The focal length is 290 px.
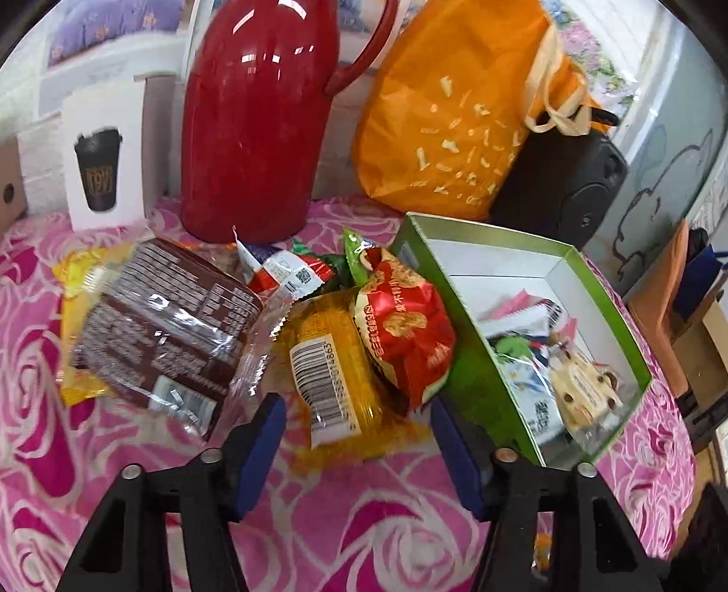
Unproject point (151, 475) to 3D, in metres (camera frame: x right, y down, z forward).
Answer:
(-0.063, 0.051, 0.057)

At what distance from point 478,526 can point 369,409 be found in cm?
11.7

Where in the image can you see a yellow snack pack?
[328, 367]

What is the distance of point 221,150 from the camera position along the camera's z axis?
19.7 centimetres

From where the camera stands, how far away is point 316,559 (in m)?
0.100

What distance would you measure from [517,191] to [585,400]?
0.317 metres

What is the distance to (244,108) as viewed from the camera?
0.587ft

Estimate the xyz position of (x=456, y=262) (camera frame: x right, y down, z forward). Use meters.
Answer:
(0.090, -0.033, 0.277)

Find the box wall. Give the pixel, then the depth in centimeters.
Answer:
[457, 321], 16.6 centimeters

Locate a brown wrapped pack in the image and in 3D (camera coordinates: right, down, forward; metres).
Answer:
(167, 321), at (-0.088, 0.009, 0.110)

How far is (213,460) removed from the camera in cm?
6.6

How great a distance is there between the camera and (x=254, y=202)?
236 millimetres

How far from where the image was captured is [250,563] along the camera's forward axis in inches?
3.46

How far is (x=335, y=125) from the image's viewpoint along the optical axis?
0.311 m

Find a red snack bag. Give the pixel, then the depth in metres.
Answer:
(404, 324), 0.156 metres

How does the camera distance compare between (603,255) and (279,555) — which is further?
(603,255)

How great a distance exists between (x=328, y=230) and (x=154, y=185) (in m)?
0.195

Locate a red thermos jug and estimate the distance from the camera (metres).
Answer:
(256,106), 0.181 metres

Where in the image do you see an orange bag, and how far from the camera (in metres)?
[453, 106], 0.245 metres

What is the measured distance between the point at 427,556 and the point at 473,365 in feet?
0.383

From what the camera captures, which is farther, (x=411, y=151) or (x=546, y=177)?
(x=546, y=177)

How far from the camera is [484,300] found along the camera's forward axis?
285 millimetres

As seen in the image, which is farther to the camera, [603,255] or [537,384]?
[603,255]
